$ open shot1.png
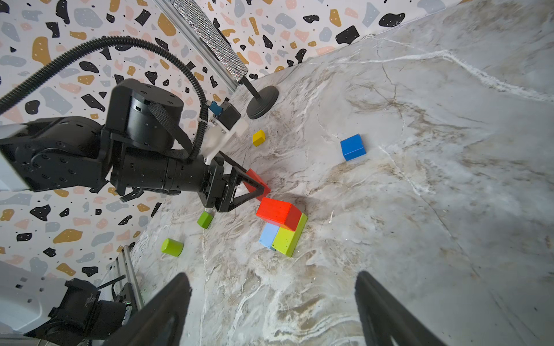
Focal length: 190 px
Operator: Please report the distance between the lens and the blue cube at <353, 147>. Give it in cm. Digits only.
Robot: 28.8
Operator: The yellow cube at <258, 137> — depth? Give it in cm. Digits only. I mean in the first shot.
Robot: 47.4
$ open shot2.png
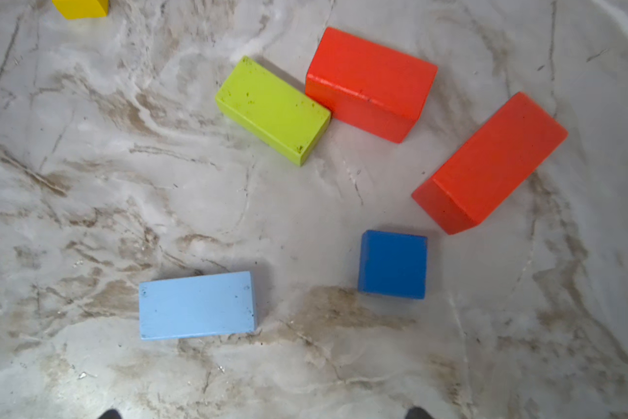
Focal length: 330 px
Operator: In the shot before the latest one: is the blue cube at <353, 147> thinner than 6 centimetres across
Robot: Yes
